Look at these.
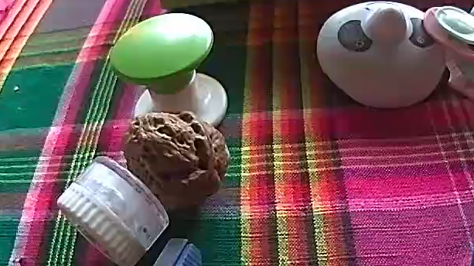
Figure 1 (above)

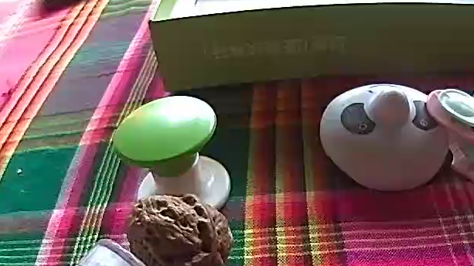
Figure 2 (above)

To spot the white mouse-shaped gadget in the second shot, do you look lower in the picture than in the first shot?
yes
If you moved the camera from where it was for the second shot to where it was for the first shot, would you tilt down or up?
down
